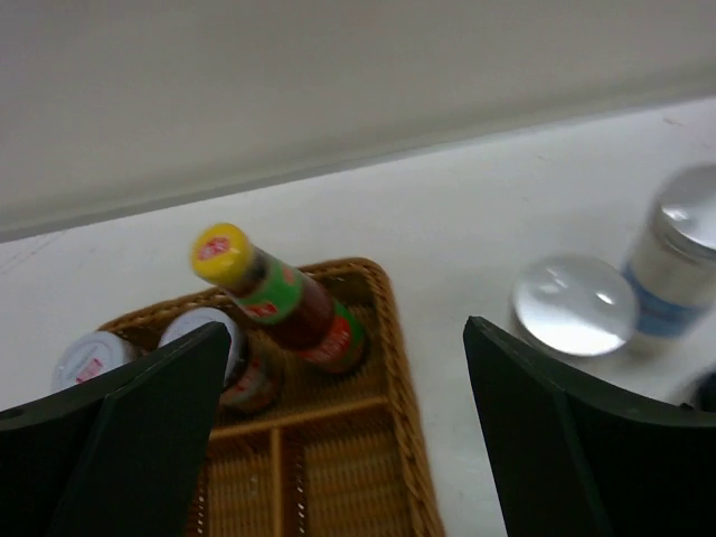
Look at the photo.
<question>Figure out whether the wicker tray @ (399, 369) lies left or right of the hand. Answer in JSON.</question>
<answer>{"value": "right"}</answer>
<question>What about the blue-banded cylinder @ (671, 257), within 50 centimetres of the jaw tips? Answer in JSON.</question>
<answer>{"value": true}</answer>
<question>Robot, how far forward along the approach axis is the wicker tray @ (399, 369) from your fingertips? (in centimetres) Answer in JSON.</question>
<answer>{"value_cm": 6.7}</answer>
